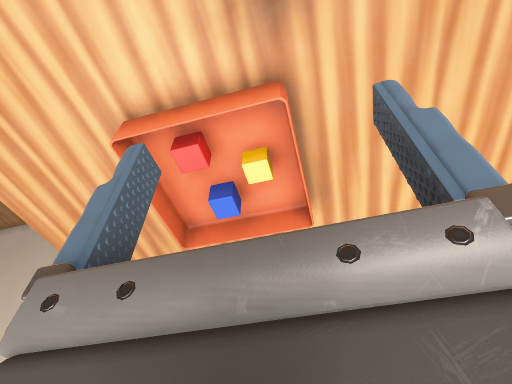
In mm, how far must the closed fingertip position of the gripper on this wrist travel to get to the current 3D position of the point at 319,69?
250

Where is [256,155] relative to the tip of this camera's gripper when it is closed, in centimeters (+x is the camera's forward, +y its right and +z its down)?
(26.7, 0.1, -2.0)

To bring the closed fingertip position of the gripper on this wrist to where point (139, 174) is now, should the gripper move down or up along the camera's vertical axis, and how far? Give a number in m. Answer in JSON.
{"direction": "down", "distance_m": 0.021}

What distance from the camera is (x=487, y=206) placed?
61 millimetres

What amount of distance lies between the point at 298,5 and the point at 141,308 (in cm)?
33.9

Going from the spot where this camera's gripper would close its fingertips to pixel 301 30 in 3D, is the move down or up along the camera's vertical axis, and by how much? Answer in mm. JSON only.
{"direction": "up", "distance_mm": 145}

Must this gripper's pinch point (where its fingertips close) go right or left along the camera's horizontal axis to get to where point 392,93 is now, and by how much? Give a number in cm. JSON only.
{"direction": "right", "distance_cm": 5.5}

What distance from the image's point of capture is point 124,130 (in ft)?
1.246

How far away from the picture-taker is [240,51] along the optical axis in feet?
1.143

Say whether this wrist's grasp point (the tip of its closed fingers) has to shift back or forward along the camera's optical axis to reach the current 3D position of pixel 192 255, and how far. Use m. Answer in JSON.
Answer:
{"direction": "back", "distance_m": 0.079}

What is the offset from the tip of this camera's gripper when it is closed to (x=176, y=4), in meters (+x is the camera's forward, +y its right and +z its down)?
(0.166, -0.082, -0.164)

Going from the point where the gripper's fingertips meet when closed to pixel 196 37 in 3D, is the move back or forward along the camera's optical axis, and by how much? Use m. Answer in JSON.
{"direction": "forward", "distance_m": 0.187}

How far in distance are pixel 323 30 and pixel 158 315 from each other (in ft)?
1.143

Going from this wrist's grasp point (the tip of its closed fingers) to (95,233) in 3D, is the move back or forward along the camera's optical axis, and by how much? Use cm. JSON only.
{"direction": "back", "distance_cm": 4.0}

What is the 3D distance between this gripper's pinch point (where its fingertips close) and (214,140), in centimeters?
28.0

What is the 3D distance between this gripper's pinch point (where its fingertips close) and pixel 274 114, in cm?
25.6

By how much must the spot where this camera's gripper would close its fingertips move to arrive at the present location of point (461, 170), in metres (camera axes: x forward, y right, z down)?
(-0.066, 0.057, 0.023)

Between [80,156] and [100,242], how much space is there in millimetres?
397

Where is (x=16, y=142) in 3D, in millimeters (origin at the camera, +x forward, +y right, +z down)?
(431, -334, -69)

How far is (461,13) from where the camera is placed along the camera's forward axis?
32.2 cm
